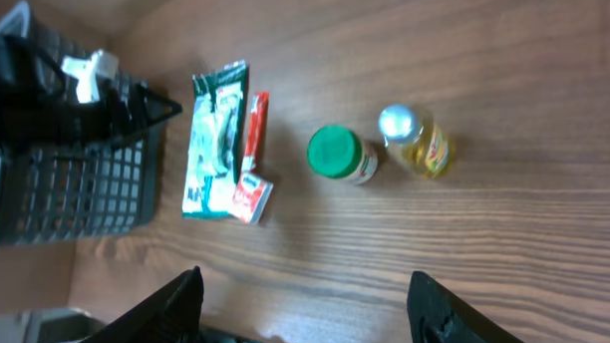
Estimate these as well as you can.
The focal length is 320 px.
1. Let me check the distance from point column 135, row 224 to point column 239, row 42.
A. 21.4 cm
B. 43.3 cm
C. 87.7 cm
B
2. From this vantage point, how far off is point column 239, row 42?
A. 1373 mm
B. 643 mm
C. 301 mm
B
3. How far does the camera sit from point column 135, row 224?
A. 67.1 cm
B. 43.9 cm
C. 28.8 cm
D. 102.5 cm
A
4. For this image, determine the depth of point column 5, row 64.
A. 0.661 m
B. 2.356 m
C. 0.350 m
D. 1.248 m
C
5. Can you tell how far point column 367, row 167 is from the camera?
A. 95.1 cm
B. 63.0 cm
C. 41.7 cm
C
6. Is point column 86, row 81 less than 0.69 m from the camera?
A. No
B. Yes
B
